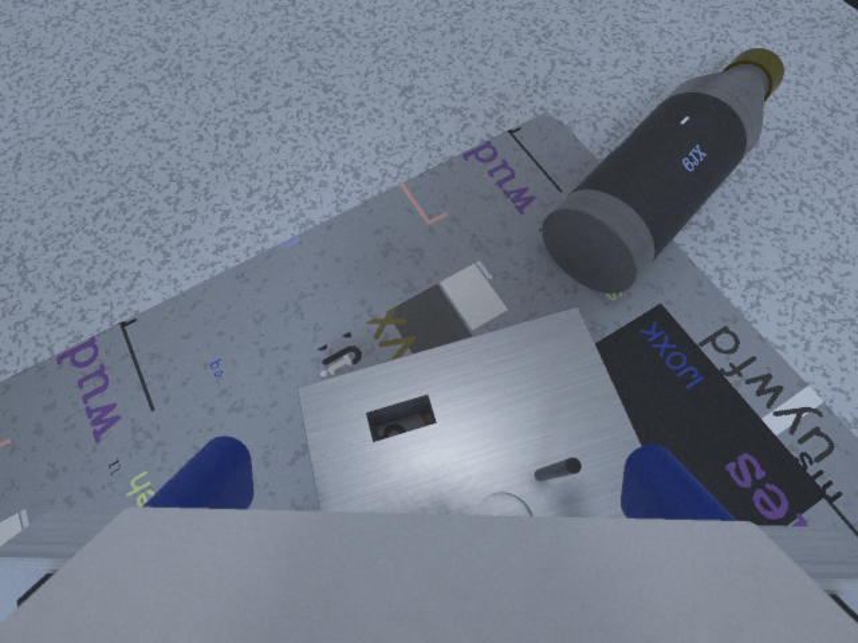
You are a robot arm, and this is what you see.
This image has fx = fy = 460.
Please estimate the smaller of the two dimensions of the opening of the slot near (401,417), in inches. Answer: 0.5 inches.
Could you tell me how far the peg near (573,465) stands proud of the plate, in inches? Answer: 1.9 inches.
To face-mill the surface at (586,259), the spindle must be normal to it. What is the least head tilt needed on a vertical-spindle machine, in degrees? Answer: 90 degrees.
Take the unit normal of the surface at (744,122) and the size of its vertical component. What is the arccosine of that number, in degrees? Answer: 37 degrees.
